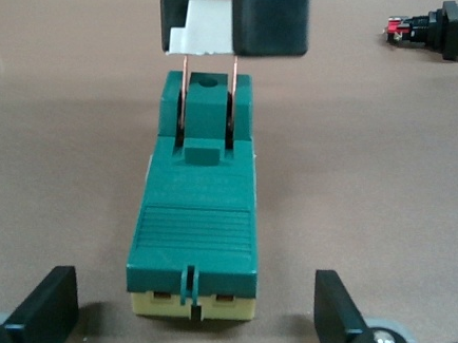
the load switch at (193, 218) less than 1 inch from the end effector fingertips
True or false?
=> false
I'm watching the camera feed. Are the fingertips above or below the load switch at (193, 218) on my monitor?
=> below
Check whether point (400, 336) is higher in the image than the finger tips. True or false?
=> false
